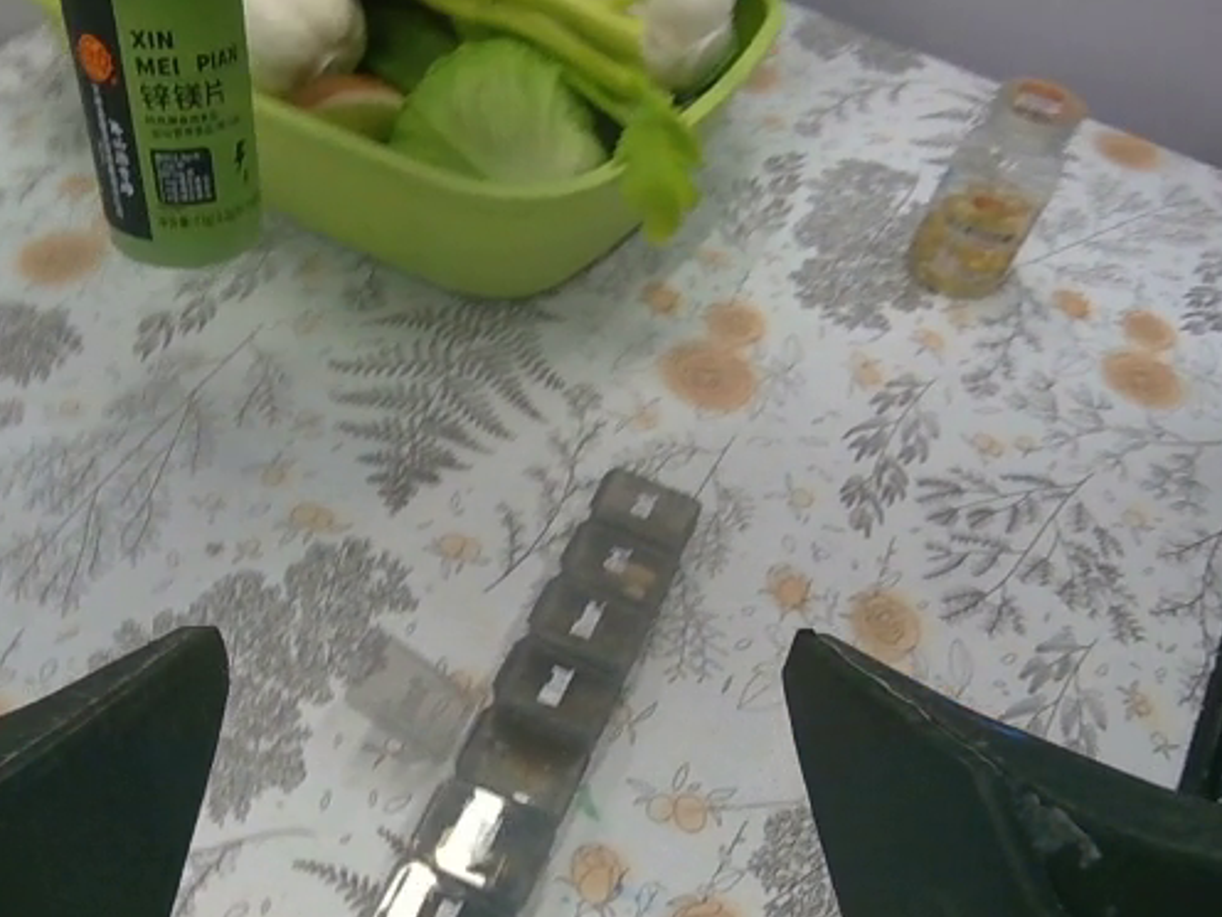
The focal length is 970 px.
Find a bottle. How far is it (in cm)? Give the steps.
Location: (153, 8)
Endpoints: (85, 106), (249, 88)
Size in the image = sqrt((249 - 85)**2 + (106 - 88)**2) = 165 px
True size ~ 4.8 cm
Depth = focal length * true size / size in the image = 970 * 4.8 / 165 = 28.2 cm
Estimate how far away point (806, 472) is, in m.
0.419
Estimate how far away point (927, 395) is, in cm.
45.2
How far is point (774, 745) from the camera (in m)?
0.341
